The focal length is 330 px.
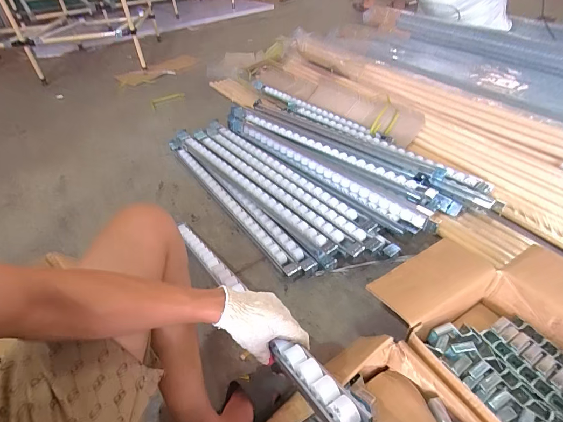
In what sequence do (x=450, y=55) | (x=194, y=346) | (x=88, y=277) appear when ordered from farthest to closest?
(x=450, y=55)
(x=194, y=346)
(x=88, y=277)

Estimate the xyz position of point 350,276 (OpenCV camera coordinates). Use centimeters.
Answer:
(19.2, 18.2, 91.3)

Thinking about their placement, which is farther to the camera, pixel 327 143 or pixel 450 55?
pixel 450 55

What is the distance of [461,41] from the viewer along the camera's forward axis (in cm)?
194.2

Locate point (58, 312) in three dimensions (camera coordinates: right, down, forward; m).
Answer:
(-0.250, 0.114, 0.367)

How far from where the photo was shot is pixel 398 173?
1060 mm

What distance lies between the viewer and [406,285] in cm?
72.2

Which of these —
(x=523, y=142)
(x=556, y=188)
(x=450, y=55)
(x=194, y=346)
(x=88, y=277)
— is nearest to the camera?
(x=88, y=277)

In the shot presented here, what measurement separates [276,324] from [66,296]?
268 millimetres

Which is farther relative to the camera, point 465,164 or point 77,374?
point 465,164

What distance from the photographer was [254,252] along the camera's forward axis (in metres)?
0.974

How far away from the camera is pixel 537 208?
1.046 metres

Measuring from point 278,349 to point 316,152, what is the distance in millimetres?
802

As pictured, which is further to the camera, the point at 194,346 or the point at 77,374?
the point at 194,346

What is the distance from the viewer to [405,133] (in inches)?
52.11

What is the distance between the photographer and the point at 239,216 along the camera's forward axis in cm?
106.9

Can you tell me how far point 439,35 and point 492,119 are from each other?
106.6cm

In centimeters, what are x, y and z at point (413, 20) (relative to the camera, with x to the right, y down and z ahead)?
(96.7, -139.9, 240.4)

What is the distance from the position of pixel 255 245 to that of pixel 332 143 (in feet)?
1.594

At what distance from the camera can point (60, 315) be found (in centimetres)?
36.9

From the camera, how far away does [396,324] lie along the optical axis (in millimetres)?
811

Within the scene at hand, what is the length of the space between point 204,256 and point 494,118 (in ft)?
3.971

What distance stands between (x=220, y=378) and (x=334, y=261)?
406 mm
